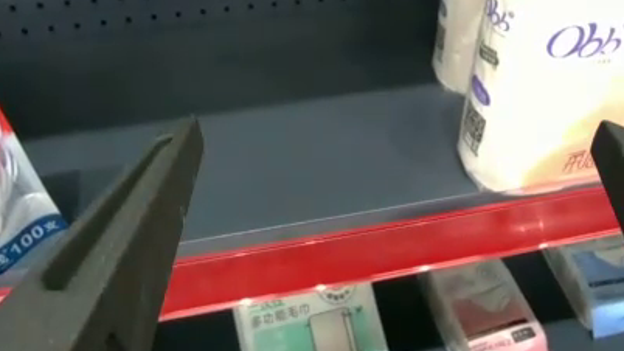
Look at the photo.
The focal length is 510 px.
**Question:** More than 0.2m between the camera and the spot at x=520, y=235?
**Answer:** yes

